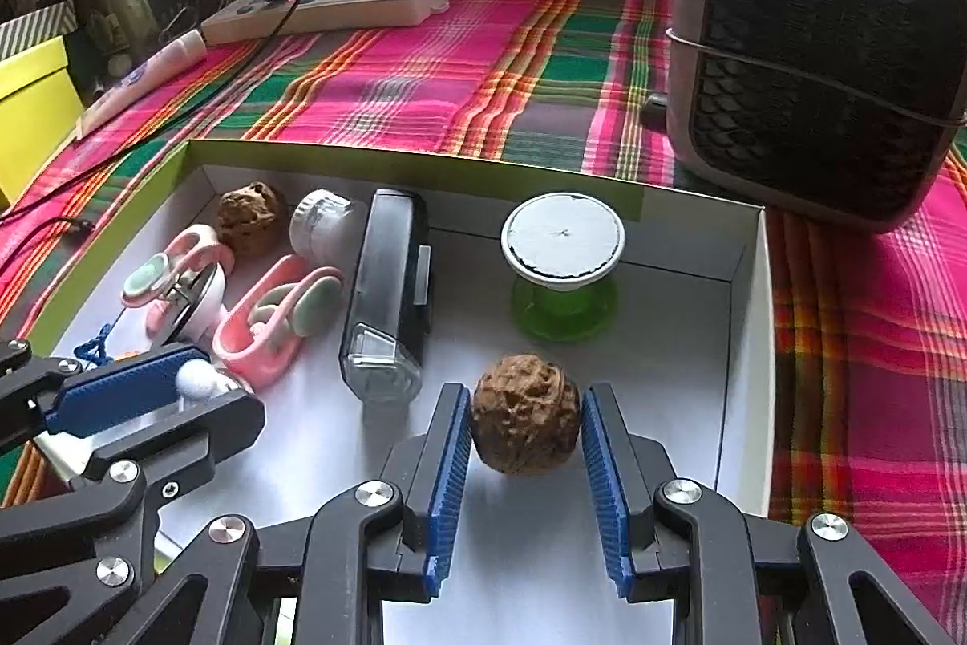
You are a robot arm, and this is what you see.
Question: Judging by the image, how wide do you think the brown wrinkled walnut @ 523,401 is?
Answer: Roughly 0.025 m.

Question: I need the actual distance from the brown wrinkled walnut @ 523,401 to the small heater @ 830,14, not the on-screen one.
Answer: Looks like 0.147 m.

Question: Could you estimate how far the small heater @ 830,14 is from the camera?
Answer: It's 0.116 m away.

